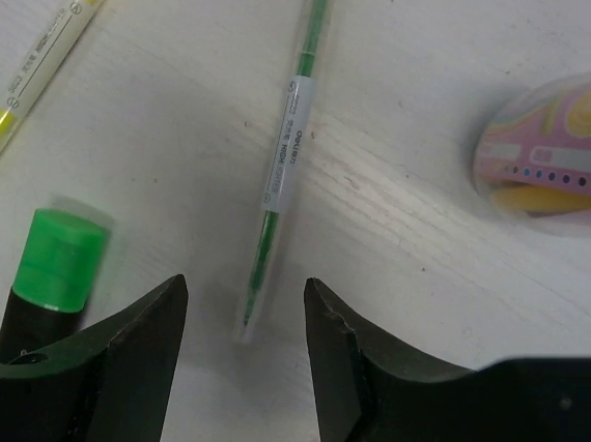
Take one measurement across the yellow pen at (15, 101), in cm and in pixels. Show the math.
True size ≈ 1.1 cm
Opposite edges: (4, 94), (29, 111)
Apparent size = √((29 − 4)² + (111 − 94)²) = 30 px
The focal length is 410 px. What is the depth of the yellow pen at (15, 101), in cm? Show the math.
Depth = focal length × true size / apparent size = 410 × 1.1 / 30 = 15.0 cm
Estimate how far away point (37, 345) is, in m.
0.151
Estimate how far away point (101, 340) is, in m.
0.087
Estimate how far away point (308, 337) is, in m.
0.134
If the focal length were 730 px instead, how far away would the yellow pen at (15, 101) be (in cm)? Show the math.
Depth = focal length × true size / apparent size = 730 × 1.1 / 30 = 26.8 cm
